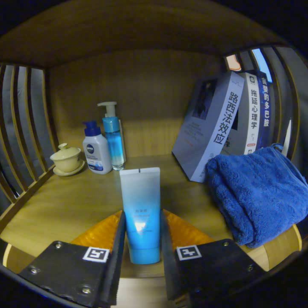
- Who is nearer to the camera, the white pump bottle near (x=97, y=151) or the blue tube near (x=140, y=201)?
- the blue tube
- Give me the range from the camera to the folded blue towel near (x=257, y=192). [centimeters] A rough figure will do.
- 13 centimeters
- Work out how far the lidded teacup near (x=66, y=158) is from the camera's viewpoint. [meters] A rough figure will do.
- 0.27 meters
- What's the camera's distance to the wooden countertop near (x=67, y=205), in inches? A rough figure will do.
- 8 inches
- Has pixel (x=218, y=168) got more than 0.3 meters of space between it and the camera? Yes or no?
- no
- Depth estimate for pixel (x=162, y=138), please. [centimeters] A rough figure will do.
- 39 centimeters
